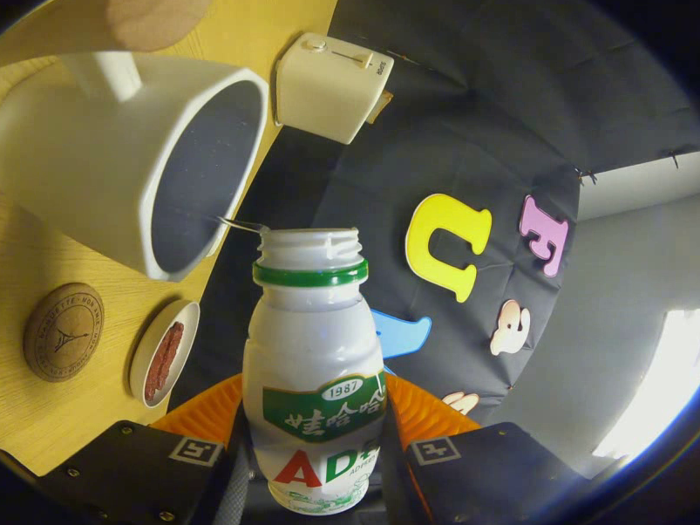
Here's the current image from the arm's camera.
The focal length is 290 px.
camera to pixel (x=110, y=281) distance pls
The camera is separated from pixel (x=110, y=281) by 16.3 centimeters.
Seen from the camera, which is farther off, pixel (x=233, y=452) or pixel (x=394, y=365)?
Looking at pixel (x=233, y=452) and pixel (x=394, y=365), the one further back is pixel (x=394, y=365).
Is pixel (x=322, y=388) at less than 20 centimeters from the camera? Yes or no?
Yes.
